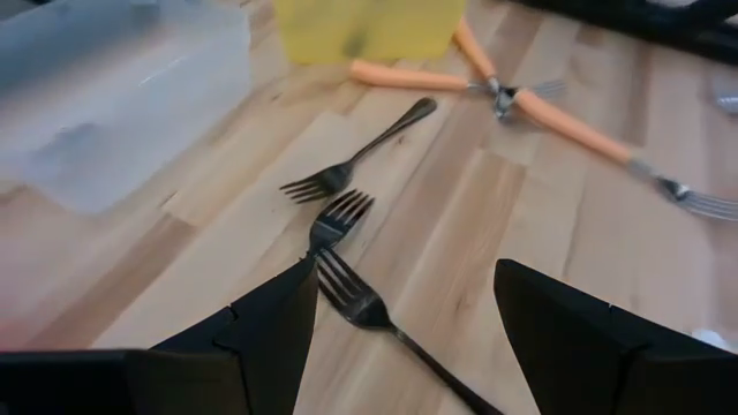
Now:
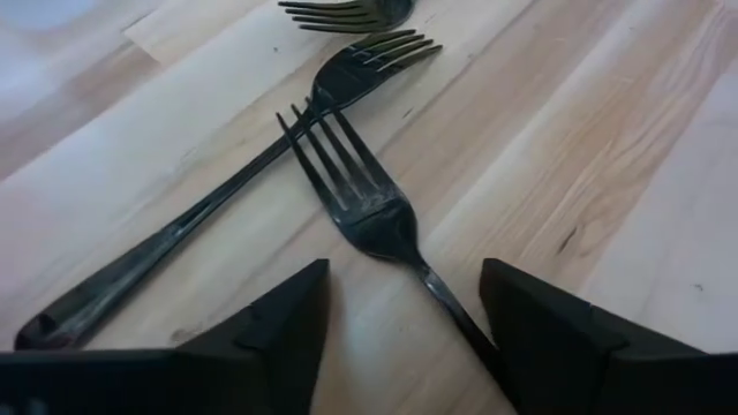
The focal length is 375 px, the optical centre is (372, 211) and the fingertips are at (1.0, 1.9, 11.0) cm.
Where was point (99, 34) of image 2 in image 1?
[143, 210]
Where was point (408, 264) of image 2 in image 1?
[385, 328]
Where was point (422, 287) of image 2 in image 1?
[394, 340]
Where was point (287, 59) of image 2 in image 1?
[282, 216]
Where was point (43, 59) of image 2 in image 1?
[105, 234]
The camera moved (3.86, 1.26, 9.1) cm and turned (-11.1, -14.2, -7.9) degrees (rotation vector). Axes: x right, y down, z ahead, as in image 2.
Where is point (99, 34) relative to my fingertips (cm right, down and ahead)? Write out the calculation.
Same point in image 1: (143, 210)
Lens distortion: small
Without the rotation = (143, 210) rotated by (11.1, 14.2, 7.9) degrees = (259, 117)
Shift in x = 259 − 99 = 160 px
Pixels from centre = 259 − 372 = -113 px
Depth = (focal length × move right − pixels from centre × move ahead) / shift = (375 × 3.86 − (-113) × 9.1) / 160 = (1447.5 − (-1028.3)) / 160 = 2475.8 / 160 = 15.5 cm
Right of the camera ≈ -11.5 cm
Down from the camera ≈ -7.4 cm
Offset = (right, down, depth) − fingertips = (-11.5, -7.4, 15.5) − (1.0, 1.9, 11.0) = (-12.5, -9.3, 4.5) cm
Between the fingers? no
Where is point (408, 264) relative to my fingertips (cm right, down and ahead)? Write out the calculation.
Same point in image 1: (385, 328)
Lens distortion: small
Without the rotation = (385, 328) rotated by (11.1, 14.2, 7.9) degrees = (467, 262)
Shift in x = 467 − 408 = 59 px
Pixels from centre = 467 − 372 = 95 px
Depth = (focal length × move right − pixels from centre × move ahead) / shift = (375 × 3.86 − 95 × 9.1) / 59 = (1447.5 − 864.5) / 59 = 583 / 59 = 9.9 cm
Right of the camera = (x − centre x) × depth / focal length = (408 − 372) × 9.9 / 375 = 1.0 cm
Down from the camera = (y − centre y) × depth / focal length = (264 − 211) × 9.9 / 375 = 1.4 cm
Offset = (right, down, depth) − fingertips = (1.0, 1.4, 9.9) − (1.0, 1.9, 11.0) = (0.0, -0.5, -1.1) cm
Between the fingers? yes
